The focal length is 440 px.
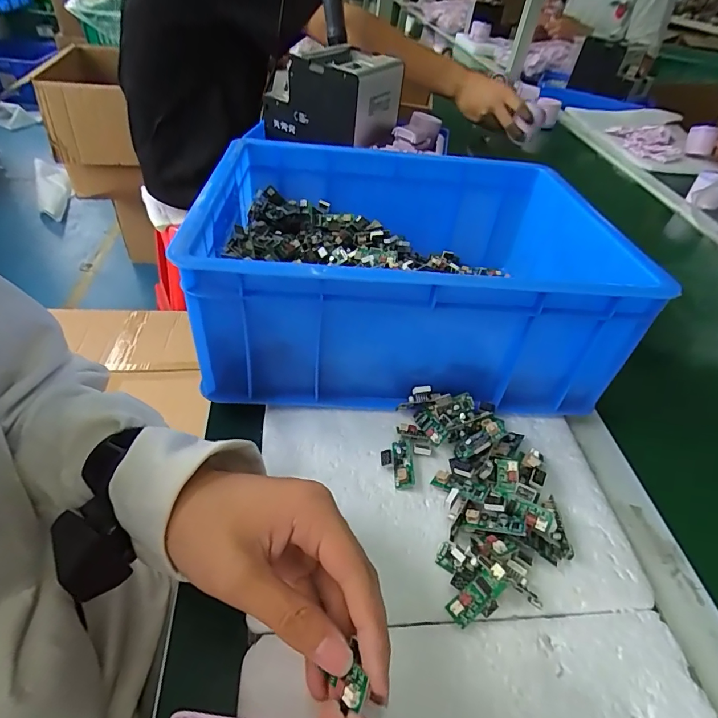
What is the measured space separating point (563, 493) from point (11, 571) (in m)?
0.378

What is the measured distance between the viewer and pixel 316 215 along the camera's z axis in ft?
1.529

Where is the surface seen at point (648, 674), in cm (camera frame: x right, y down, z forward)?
(16.1, 17.5, 24.4)

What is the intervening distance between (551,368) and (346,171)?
11.41 inches

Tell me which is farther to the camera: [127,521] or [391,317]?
[391,317]

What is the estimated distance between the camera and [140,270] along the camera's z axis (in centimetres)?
169.3

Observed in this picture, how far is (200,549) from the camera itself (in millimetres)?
212

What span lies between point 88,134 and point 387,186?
1.087 metres

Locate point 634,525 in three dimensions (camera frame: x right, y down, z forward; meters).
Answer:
(0.201, 0.122, 0.321)

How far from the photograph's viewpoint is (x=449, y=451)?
1.084ft

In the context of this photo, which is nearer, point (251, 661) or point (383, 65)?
point (251, 661)

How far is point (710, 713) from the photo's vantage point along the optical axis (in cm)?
23.4

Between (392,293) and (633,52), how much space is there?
1.377 meters

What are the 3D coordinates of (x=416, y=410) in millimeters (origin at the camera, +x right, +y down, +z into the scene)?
(45, 40, 347)

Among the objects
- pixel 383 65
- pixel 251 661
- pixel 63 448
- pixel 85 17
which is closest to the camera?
pixel 251 661

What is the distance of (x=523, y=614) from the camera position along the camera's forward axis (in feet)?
0.857

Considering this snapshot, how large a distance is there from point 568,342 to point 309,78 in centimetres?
52.9

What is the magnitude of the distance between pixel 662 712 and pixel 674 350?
0.596 m

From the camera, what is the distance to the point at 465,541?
0.914 ft

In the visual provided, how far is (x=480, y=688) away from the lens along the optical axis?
0.763 feet

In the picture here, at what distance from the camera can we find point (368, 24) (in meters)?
0.798

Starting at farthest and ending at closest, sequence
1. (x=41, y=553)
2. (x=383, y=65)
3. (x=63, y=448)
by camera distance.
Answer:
1. (x=383, y=65)
2. (x=41, y=553)
3. (x=63, y=448)

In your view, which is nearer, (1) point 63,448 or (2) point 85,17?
(1) point 63,448
